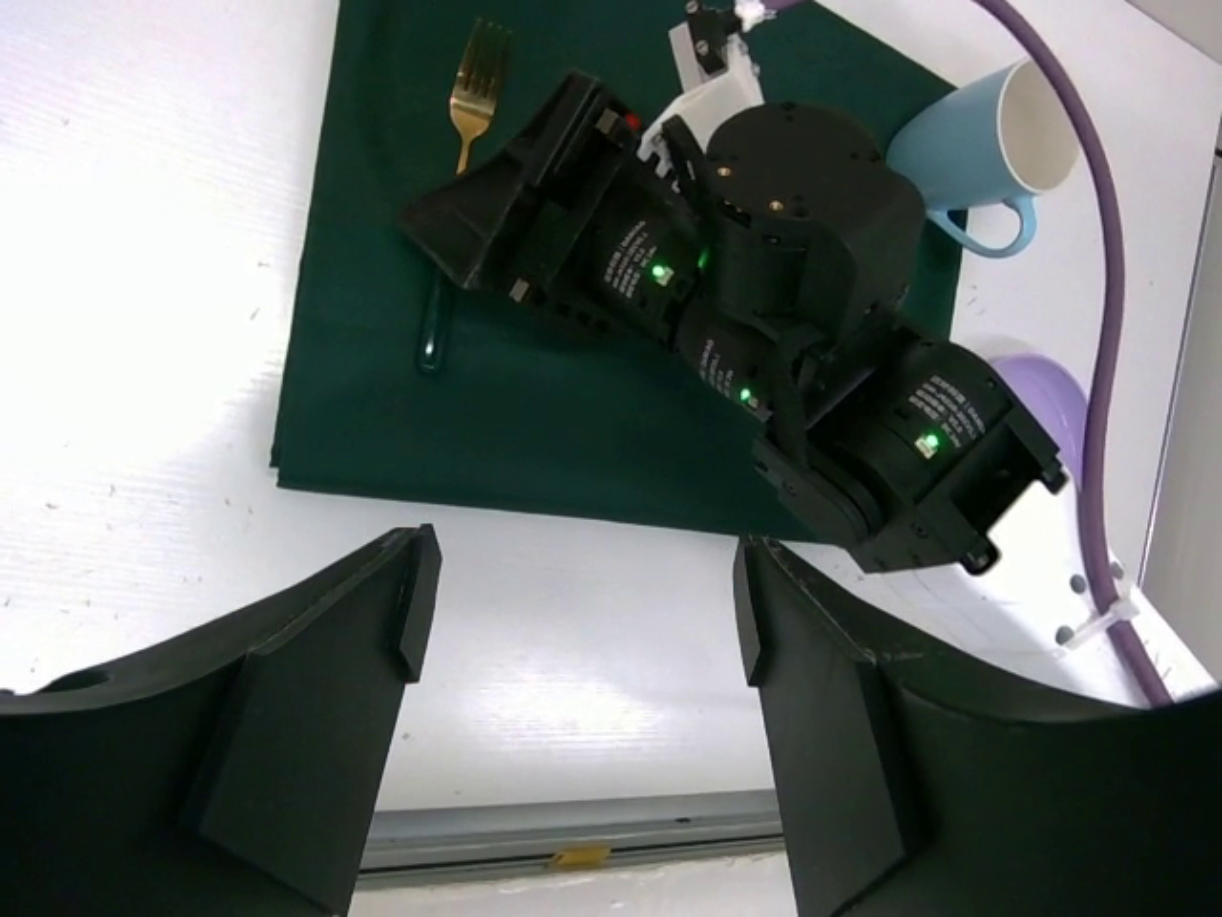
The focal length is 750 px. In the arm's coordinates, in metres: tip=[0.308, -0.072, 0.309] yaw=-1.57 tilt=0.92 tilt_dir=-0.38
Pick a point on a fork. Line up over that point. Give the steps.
Fork: at (485, 58)
Where the gripper would land: (371, 469)
Gap right in the picture: about 0.062 m
Gap up in the picture: about 0.228 m
Picture right, in the arm's axes = (cos(yaw), sin(yaw)) = (cos(-1.57), sin(-1.57)) = (0.001, -1.000)
Picture up, in the arm's axes = (-sin(yaw), cos(yaw)) = (1.000, 0.001)
Move = gap right * picture right + gap up * picture up = 0.062 * (0.001, -1.000) + 0.228 * (1.000, 0.001) = (0.228, -0.062) m
Goal = tip + move = (0.308, -0.072) + (0.228, -0.062) = (0.536, -0.134) m
Distance to move = sqrt(0.228^2 + (-0.062)^2) = 0.236 m
Already lined up (within 0.02 m)? 0.236 >= 0.02, so no
